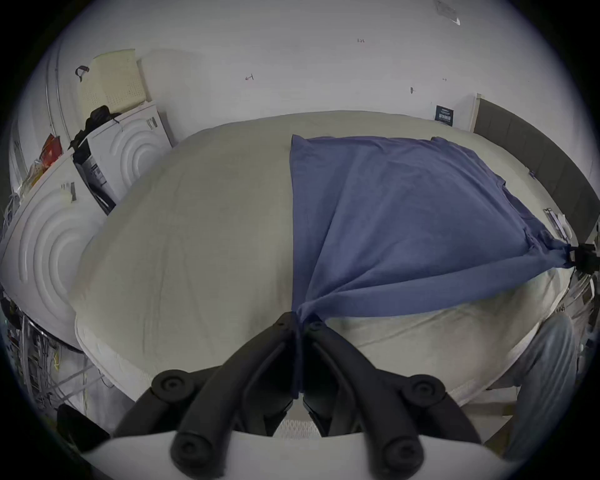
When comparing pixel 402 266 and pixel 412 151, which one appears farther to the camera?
pixel 412 151

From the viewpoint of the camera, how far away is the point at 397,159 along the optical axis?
30.3 cm

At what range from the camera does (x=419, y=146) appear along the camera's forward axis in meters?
0.34

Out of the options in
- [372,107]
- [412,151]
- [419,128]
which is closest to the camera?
[412,151]

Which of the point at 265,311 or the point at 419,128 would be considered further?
the point at 419,128

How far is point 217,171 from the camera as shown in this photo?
15.09 inches

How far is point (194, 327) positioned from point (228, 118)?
1158mm

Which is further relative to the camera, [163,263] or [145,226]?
[145,226]

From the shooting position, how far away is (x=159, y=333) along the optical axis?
0.15 m

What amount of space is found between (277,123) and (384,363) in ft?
2.79

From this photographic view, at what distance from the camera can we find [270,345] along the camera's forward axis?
71 mm

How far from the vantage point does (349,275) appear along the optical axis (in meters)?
0.17

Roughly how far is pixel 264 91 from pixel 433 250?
111.0 cm

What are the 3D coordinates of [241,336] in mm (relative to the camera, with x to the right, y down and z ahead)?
(-58, 94, 151)

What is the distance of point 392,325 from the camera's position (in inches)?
5.50

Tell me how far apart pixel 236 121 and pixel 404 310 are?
1205 millimetres

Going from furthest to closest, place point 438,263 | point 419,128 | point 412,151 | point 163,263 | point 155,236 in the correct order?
point 419,128
point 412,151
point 155,236
point 163,263
point 438,263

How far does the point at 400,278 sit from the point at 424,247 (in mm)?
59

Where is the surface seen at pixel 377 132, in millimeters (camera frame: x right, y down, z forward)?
(259, -363, 485)

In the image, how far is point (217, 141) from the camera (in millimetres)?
597

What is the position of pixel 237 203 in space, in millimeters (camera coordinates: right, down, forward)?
(-107, -62, 283)

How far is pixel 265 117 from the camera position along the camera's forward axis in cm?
88.5
